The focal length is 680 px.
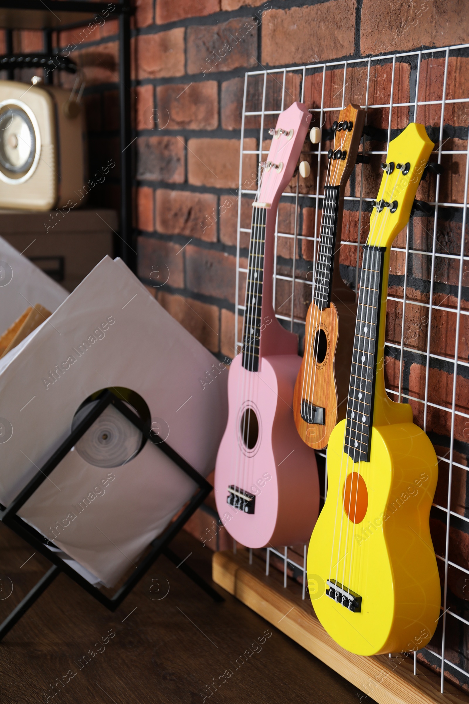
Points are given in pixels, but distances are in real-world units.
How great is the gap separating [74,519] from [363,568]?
439 mm

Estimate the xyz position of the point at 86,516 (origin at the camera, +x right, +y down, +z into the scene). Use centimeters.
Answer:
(-22, 25, 103)

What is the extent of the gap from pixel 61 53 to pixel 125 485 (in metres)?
1.21

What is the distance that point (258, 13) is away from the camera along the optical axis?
113 cm

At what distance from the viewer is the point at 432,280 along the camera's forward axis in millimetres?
840

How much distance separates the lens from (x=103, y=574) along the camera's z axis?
1.06 metres

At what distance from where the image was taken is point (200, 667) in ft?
3.34

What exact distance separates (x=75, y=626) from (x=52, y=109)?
1.00 m

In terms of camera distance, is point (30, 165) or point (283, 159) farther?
point (30, 165)

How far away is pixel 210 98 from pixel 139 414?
611 millimetres

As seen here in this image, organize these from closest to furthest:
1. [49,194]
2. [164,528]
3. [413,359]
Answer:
1. [413,359]
2. [164,528]
3. [49,194]

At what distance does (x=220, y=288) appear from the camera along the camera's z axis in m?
1.32

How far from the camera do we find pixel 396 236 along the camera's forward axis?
897 mm

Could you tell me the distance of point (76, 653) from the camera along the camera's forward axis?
105cm

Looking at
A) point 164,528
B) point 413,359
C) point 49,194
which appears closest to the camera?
point 413,359

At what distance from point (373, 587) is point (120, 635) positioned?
1.53 ft

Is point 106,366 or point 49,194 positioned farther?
point 49,194

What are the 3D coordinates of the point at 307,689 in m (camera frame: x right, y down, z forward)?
(0.10, 0.48, 0.97)

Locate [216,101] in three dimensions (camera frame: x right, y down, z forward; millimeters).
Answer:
(-33, -465, 1256)

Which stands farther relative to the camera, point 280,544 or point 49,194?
point 49,194

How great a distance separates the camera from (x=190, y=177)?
1.35 metres

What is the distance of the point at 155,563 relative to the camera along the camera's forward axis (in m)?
1.34

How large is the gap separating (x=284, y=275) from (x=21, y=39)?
1388 millimetres
